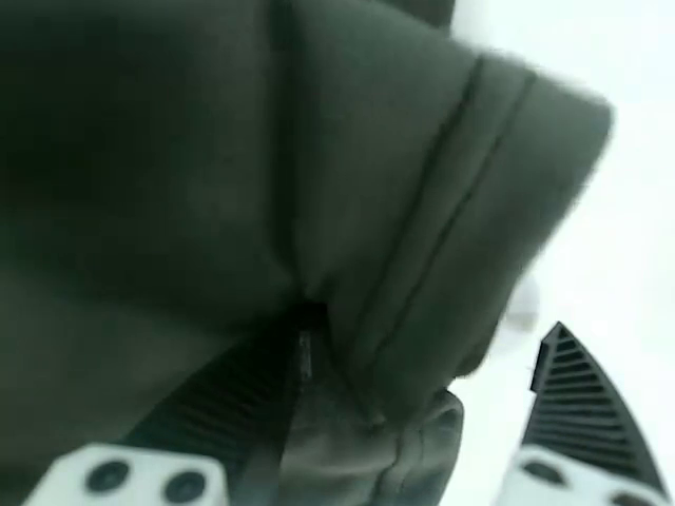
Tell me the distance from the camera to the point at [270, 333]. (in meters) Round it. Leave out the unit.
0.12
camera distance: the point at [243, 423] less than the point at [598, 325]? Return a boolean.
true
From where this photo was taken, how far away is the point at [168, 488]? (in meters) Round it. Leave out the unit.
0.07
Kindly provide the distance between the point at [243, 423] and the point at [598, 325]. (in meters) Round it. Leave out the unit.
0.09
the depth at the point at [192, 429]? (in meters) Round it. Leave out the unit.
0.08
